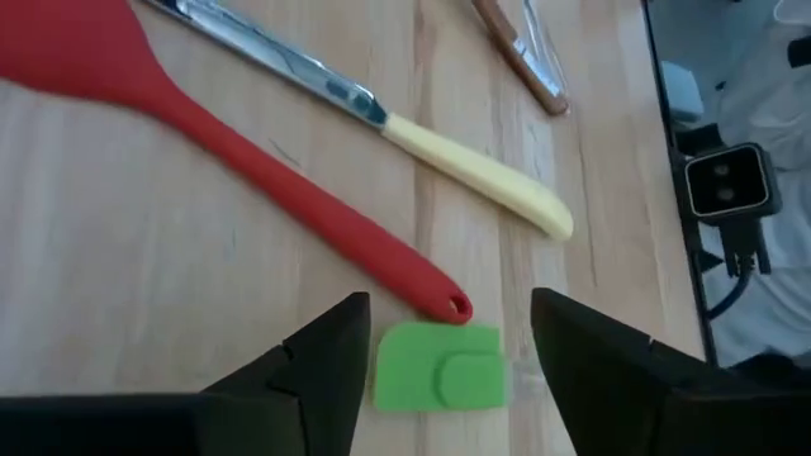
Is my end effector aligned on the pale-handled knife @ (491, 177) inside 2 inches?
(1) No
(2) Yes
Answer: 2
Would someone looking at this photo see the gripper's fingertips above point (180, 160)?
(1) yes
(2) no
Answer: 2
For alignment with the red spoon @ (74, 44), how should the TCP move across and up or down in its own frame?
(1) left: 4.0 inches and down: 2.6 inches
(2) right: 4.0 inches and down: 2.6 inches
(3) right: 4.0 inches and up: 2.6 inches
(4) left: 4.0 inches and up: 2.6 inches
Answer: 4
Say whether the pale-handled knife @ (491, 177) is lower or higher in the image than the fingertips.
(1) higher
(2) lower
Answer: 1
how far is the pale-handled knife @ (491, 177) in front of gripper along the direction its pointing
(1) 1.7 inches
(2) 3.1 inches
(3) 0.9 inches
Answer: 2
